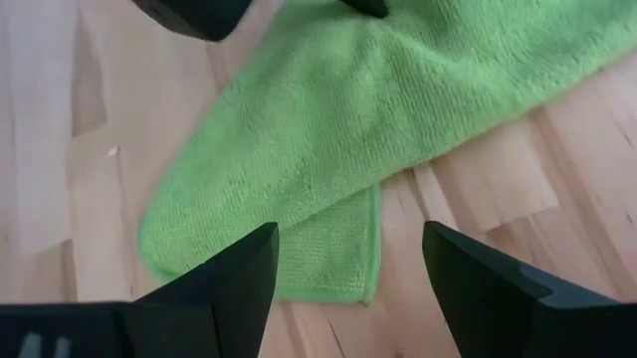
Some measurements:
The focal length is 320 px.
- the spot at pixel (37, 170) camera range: 23 cm
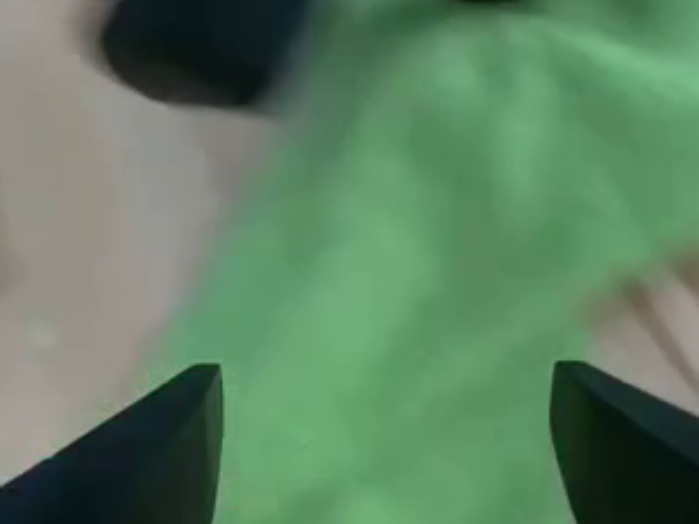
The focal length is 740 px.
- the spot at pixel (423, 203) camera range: 21 cm
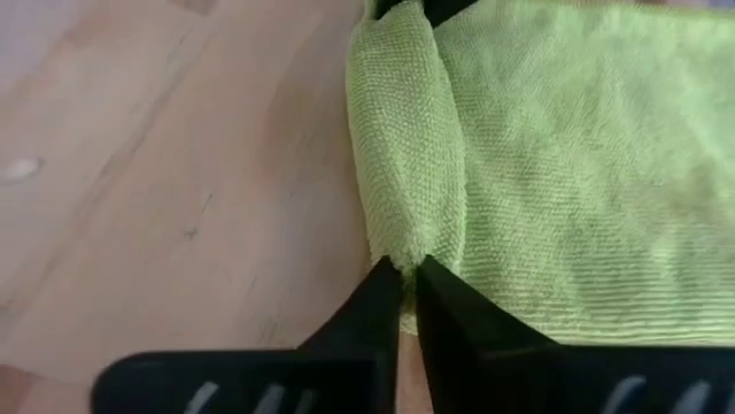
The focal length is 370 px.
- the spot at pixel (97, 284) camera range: 10 cm
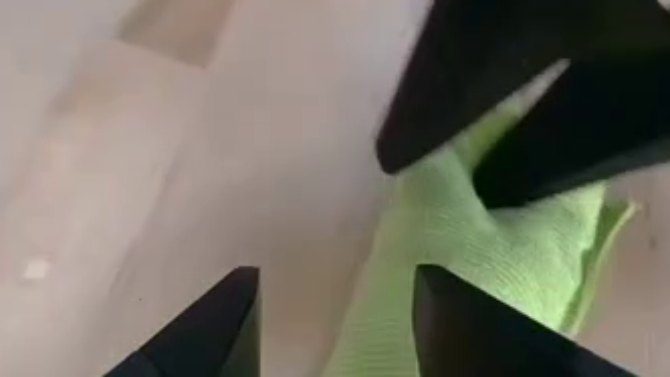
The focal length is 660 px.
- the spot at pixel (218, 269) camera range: 18 cm
